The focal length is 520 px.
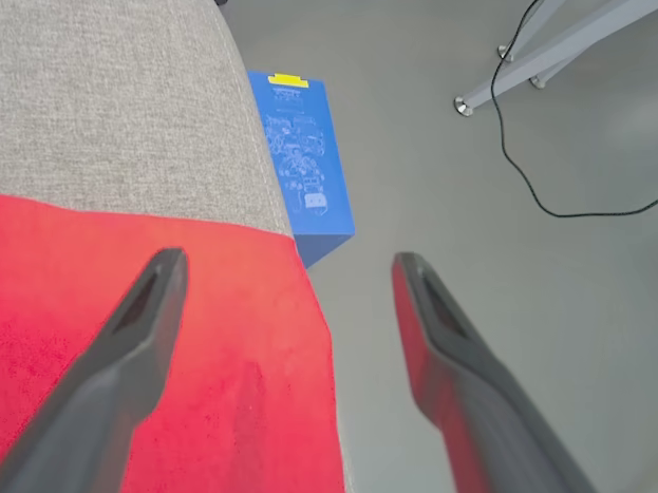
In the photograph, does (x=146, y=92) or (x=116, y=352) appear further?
(x=146, y=92)

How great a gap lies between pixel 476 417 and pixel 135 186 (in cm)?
19.1

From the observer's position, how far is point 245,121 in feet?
0.92

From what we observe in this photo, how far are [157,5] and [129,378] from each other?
259mm

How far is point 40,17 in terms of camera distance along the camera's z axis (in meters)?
0.23

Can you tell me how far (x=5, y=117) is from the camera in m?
0.20

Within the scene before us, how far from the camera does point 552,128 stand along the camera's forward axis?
44.87 inches

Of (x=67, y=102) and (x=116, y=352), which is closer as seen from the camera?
(x=116, y=352)

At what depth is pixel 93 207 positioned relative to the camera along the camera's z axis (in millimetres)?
211

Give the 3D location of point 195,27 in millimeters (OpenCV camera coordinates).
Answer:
(-78, -128, 290)

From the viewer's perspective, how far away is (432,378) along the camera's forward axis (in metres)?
0.09

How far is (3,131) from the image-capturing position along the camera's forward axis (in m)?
0.20

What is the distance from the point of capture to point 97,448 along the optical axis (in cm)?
7.1

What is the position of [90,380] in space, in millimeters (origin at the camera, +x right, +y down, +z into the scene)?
(-36, 20, 76)

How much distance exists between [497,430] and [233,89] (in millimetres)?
253

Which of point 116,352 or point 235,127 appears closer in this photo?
point 116,352

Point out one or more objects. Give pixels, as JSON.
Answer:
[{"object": "black cable", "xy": [651, 205]}, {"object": "blue box", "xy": [302, 156]}]

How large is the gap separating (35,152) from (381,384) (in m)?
0.58
